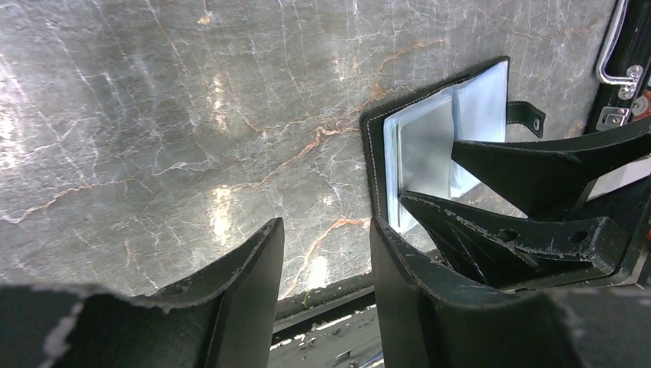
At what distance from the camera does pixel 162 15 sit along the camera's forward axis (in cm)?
13.1

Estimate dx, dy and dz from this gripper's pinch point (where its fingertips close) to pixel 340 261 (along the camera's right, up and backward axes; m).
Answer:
(0.009, -0.036, -0.088)

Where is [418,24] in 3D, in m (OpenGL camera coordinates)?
(0.054, 0.101, -0.207)

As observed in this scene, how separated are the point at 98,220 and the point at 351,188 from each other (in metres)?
0.139

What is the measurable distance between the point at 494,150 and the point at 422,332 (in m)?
0.192

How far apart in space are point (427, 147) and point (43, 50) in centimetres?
21.2

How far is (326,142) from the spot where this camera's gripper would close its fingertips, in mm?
65

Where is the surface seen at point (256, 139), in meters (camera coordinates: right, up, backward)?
(-0.038, 0.024, -0.171)

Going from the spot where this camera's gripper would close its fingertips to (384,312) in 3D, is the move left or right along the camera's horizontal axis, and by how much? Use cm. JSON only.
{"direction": "right", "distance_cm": 2.0}

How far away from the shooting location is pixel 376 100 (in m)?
0.208

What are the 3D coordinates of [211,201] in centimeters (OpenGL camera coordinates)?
(-6.1, -0.8, -16.8)

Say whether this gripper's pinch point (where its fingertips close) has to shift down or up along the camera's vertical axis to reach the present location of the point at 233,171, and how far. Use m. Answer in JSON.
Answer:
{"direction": "up", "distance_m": 0.026}

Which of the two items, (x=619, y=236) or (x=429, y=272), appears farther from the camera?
(x=619, y=236)

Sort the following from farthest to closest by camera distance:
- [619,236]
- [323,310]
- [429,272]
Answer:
[323,310] → [619,236] → [429,272]

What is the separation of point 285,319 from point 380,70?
179mm

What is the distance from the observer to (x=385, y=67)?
20.3 centimetres

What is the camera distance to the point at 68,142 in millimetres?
127

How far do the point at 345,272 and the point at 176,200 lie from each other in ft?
0.441

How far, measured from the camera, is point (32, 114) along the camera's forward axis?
0.119 m

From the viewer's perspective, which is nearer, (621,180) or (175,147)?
(175,147)

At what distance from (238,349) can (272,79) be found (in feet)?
0.422

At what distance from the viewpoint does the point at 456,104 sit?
240mm

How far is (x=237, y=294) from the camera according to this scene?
0.239 ft

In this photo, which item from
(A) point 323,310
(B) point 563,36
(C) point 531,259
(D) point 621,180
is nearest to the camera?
(C) point 531,259

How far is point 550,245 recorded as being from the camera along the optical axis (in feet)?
0.485

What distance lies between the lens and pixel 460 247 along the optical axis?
209 millimetres

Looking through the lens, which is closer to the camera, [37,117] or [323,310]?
[37,117]
